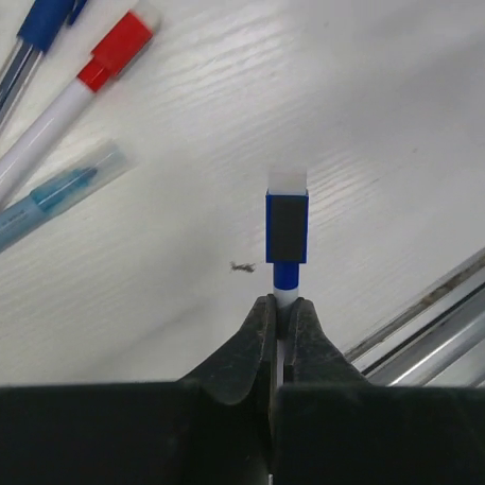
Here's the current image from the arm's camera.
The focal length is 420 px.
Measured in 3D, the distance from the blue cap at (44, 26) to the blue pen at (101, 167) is 5.3 centimeters.
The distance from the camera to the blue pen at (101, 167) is 17.3 centimeters.
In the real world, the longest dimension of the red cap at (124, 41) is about 3.3 centimeters.
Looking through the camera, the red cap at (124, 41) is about 15.9 centimeters away.
